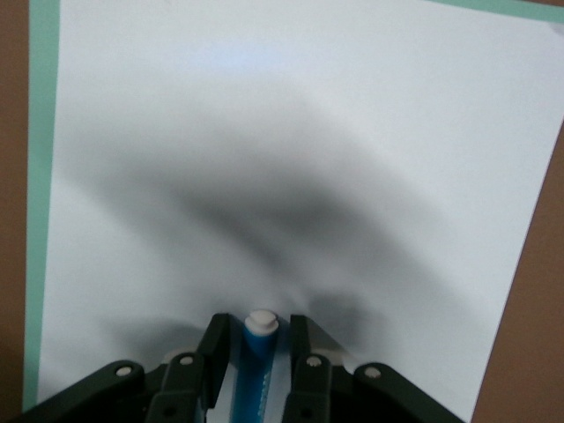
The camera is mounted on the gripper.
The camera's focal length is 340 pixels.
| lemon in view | No. |
| pixel of the blue marker | (256, 367) |
